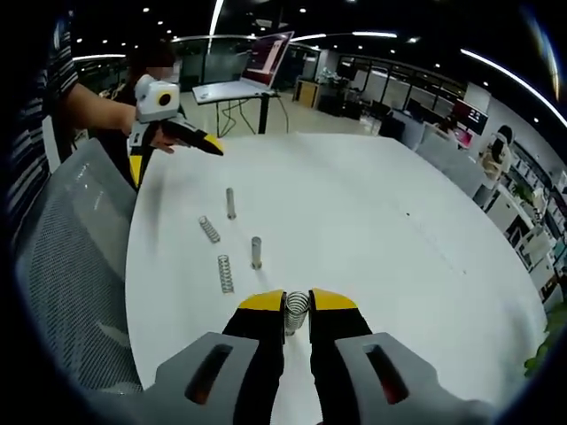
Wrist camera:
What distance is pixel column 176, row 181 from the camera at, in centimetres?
That's 36.6 centimetres.
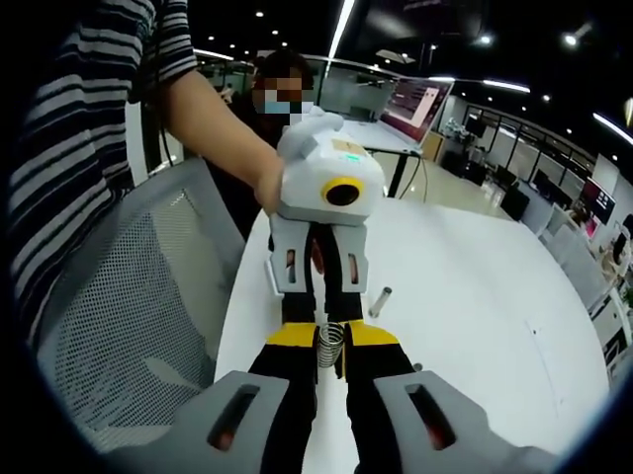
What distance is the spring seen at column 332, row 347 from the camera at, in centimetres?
That's 11.4 centimetres.
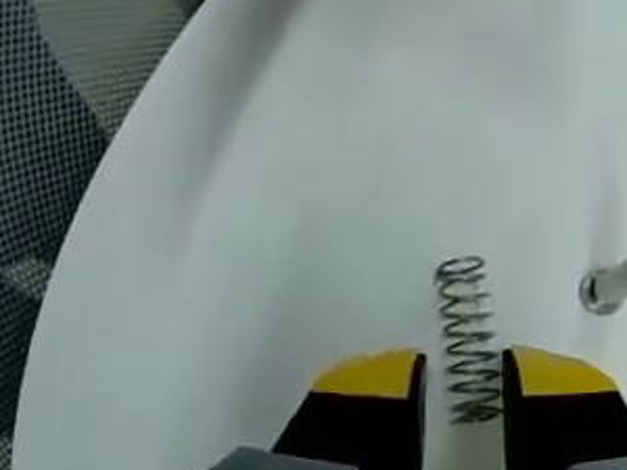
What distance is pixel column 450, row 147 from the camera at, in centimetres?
That's 15.3 centimetres.
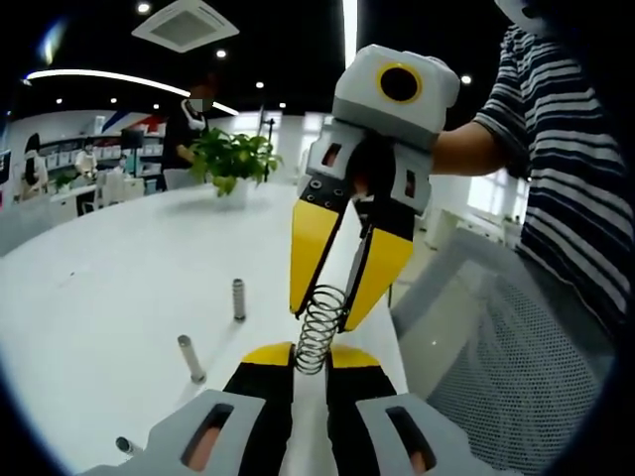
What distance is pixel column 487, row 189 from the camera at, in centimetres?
That's 294.6 centimetres.
